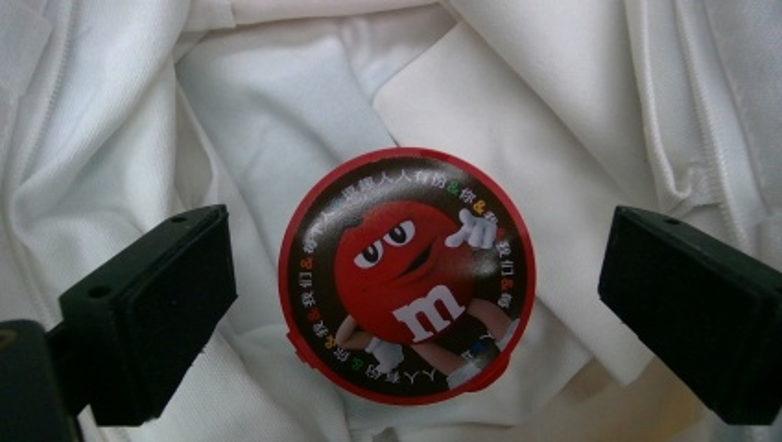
depth of the round red candy tin
No need to be exact. Answer: 0.10 m
With the gripper opened to 0.11 m, will the round red candy tin fit between the fingers? Answer: Yes
